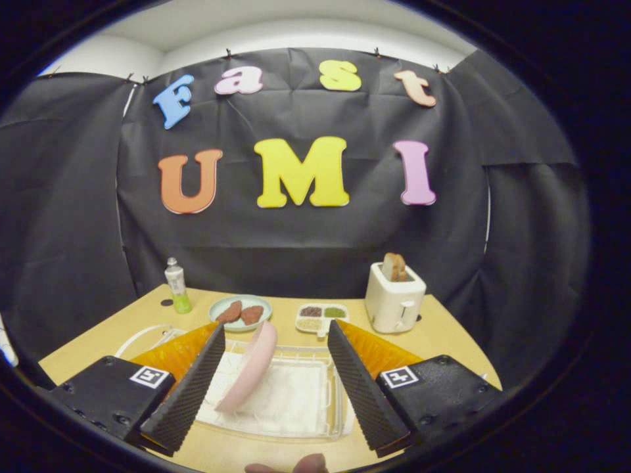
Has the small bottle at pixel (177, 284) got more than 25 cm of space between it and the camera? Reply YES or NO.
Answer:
YES
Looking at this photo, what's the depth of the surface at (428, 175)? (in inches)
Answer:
30.5 in
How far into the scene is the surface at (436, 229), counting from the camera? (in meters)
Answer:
0.815 m
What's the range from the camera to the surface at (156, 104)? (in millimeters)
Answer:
611 mm
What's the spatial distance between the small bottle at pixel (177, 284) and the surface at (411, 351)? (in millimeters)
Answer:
709 mm
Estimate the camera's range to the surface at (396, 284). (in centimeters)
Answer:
50.8 cm
